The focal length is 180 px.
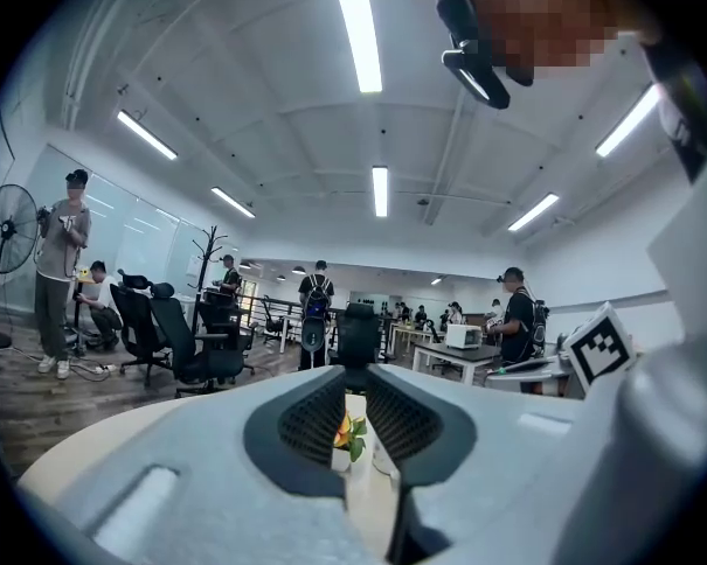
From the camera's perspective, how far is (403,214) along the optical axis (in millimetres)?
4242

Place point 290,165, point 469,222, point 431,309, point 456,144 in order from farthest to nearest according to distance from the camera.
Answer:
point 431,309 → point 469,222 → point 290,165 → point 456,144

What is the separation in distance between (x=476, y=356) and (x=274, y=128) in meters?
4.221

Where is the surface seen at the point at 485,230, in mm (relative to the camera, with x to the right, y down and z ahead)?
(3354, -1327, 3760)

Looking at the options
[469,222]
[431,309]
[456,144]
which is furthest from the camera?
[431,309]

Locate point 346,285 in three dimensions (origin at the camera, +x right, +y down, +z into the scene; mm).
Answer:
(-210, 87, 5248)

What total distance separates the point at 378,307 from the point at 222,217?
4956mm

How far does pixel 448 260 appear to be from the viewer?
3.933 m

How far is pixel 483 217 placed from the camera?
3493 millimetres

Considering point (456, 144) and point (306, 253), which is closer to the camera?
point (456, 144)

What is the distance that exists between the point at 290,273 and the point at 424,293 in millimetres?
4068

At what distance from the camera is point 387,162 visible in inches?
109.55

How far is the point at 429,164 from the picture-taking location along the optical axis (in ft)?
8.435

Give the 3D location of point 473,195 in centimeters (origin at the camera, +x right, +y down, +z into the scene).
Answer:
(237.8, -173.1, 287.3)

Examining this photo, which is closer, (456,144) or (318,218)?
(456,144)

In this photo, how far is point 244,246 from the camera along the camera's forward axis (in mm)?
4944

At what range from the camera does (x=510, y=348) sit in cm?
121.6

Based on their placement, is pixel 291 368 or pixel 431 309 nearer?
pixel 291 368

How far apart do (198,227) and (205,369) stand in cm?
397.1

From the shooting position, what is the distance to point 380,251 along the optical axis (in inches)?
168.35

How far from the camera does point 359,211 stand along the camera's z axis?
455.6cm

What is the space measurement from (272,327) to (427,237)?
4247mm

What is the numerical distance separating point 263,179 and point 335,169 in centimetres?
182.6
